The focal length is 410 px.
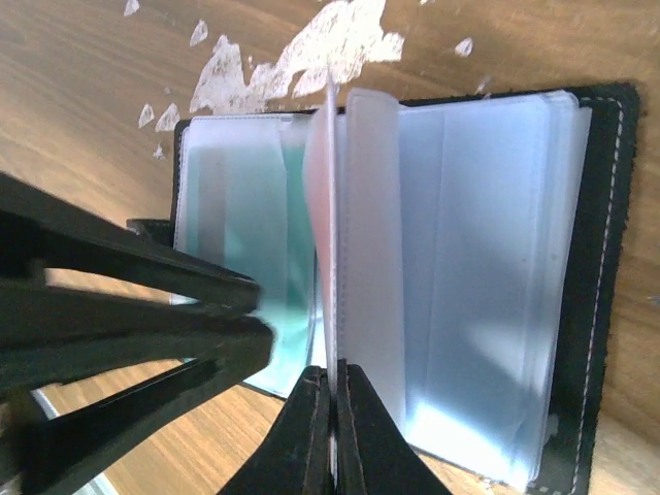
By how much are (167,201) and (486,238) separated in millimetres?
141

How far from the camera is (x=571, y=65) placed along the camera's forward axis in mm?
98

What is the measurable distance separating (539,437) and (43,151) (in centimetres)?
28.6

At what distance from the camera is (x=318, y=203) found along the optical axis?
116mm

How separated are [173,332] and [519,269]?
3.26 inches

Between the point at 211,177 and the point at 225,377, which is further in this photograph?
the point at 211,177

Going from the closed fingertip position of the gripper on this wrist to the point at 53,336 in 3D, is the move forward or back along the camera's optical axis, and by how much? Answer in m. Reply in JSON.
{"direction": "back", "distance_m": 0.022}

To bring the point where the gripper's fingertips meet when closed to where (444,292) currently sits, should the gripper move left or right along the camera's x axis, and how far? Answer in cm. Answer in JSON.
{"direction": "right", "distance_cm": 2.9}

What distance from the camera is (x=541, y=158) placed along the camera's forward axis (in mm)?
92

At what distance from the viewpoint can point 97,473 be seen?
0.098m

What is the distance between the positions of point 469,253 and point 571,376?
0.038 m

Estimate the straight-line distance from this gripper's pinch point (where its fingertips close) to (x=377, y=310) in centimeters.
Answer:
2.5

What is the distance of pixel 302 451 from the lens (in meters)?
0.058

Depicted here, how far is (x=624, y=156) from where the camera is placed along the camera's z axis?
0.300 ft

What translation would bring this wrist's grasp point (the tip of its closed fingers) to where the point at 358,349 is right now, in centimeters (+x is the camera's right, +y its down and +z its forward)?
(0.7, -0.6, 1.3)

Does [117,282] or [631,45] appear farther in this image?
[117,282]

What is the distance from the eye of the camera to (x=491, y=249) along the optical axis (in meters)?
0.099

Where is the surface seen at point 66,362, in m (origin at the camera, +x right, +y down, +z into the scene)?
(-0.051, 0.022, 0.077)

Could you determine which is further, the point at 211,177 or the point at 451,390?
the point at 211,177

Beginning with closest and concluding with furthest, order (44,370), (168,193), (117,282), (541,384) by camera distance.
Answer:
(44,370)
(541,384)
(168,193)
(117,282)

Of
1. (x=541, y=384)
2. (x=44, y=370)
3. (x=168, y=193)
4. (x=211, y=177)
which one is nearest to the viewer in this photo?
(x=44, y=370)

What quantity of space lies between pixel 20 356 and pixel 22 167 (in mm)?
247

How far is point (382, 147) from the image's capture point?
0.110 meters

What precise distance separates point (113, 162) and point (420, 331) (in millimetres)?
176

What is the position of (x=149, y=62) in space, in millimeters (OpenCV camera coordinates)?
(-84, -86, 183)

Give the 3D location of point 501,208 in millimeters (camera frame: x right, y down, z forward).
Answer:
(41, -10, 97)

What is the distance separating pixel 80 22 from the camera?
8.27 inches
